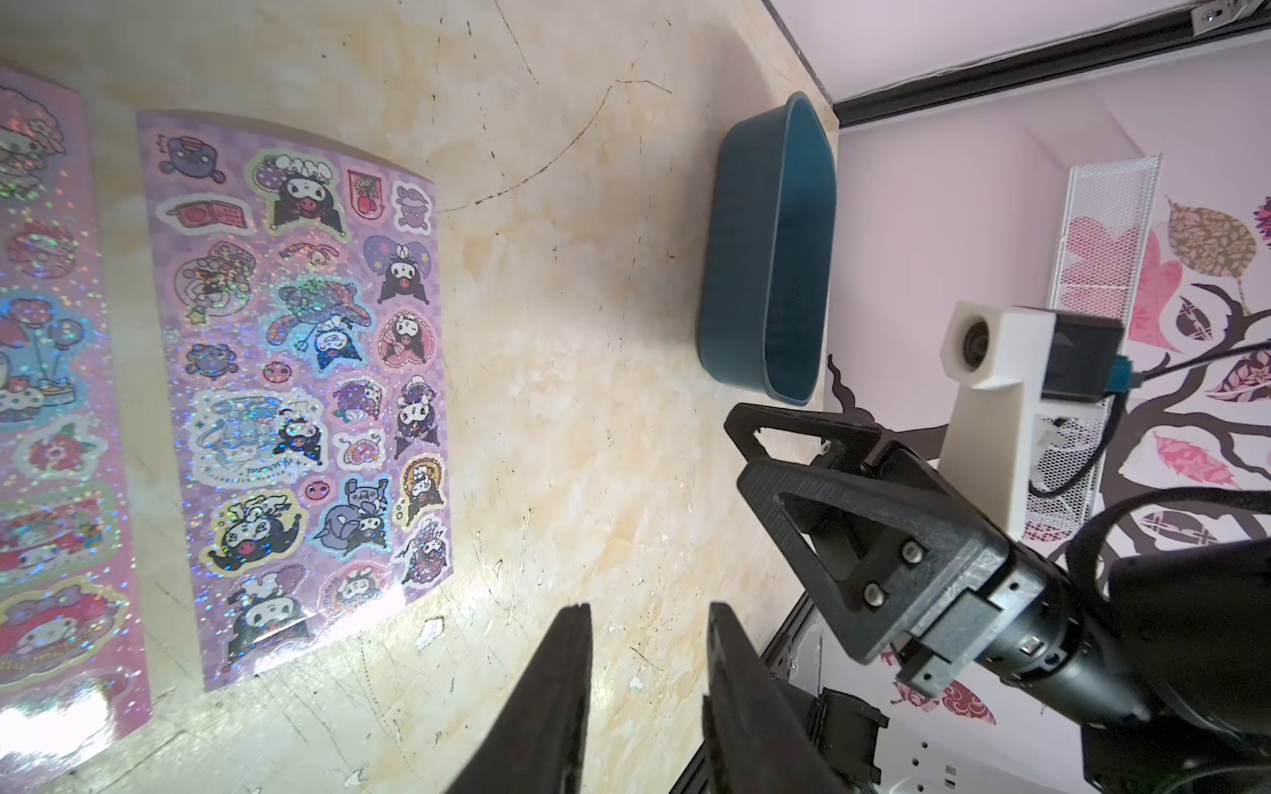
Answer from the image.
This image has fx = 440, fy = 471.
### Along whichever side is longest, how long is the purple sticker sheet @ (293,235) (millimeters)?
172

### The purple sticker sheet @ (293,235) is how far from the dark teal storage box @ (761,323) (millimeters)?
277

